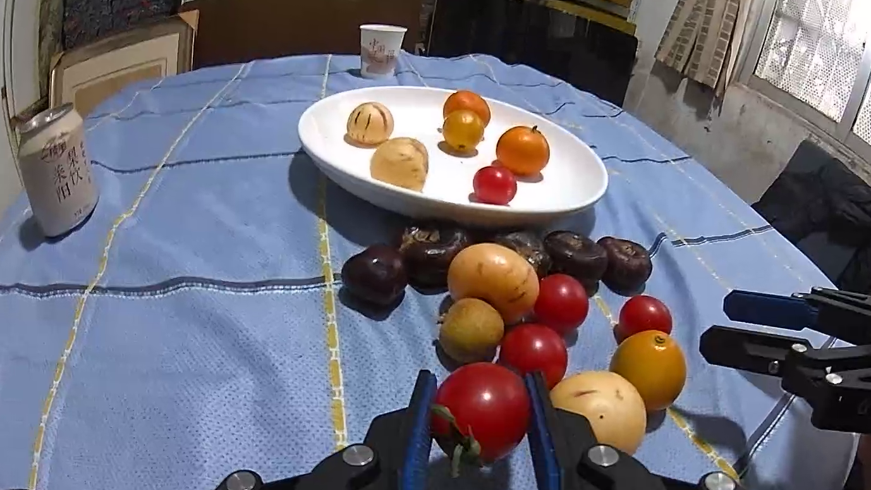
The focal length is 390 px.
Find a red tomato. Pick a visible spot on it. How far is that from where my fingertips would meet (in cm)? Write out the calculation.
Where the fingertips would meet: at (477, 388), depth ~ 13.1 cm
Red tomato: at (531, 348), depth ~ 15.9 cm
Ahead = object depth - fingertip depth = 15.9 - 13.1 = 2.8 cm
Right of the fingertips ~ 2.2 cm
Down from the fingertips ~ -0.9 cm
Total distance = sqrt(ahead**2 + right**2 + down**2) = sqrt(2.8**2 + 2.2**2 + (-0.9)**2) = 3.7 cm
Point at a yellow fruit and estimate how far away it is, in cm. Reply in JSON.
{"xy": [650, 360], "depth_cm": 15.6}
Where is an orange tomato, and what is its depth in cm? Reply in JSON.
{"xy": [524, 151], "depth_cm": 30.4}
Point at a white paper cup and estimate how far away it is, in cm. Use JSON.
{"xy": [380, 40], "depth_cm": 48.2}
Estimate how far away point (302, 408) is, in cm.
14.0
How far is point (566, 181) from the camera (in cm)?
32.8
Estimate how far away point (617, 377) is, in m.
0.147
